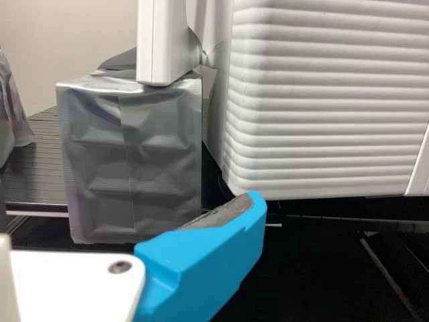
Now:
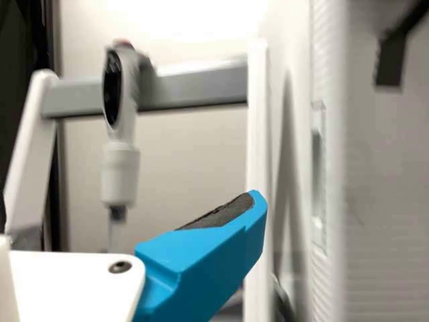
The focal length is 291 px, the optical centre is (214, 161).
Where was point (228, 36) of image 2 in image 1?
out of view
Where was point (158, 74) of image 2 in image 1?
out of view
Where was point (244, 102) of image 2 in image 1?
out of view
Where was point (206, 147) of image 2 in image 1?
out of view
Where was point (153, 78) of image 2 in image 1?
out of view
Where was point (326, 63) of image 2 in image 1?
out of view
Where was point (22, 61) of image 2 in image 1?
out of view
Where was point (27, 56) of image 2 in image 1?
out of view
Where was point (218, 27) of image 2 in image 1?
out of view
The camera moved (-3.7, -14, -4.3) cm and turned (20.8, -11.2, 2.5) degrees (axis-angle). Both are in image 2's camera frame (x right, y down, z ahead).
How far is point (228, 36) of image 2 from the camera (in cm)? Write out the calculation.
Match in image 1: out of view, so can't triangulate
Depth ~ 100.4 cm
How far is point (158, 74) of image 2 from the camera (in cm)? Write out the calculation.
Match in image 1: out of view, so can't triangulate
Depth ~ 31.2 cm
